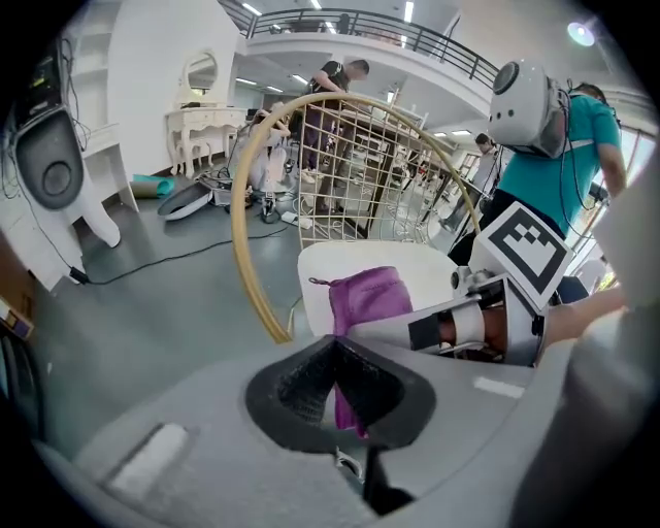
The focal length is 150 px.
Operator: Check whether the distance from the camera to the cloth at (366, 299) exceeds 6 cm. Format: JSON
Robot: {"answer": true}
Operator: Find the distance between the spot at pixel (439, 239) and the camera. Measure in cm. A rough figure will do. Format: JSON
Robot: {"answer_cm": 165}
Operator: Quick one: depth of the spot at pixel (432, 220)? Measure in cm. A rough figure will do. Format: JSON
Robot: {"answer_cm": 208}
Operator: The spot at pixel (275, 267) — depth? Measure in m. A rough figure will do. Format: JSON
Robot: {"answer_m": 0.79}
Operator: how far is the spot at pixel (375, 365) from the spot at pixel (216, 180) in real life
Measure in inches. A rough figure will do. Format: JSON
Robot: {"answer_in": 67}
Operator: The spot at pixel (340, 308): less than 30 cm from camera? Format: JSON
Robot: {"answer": true}
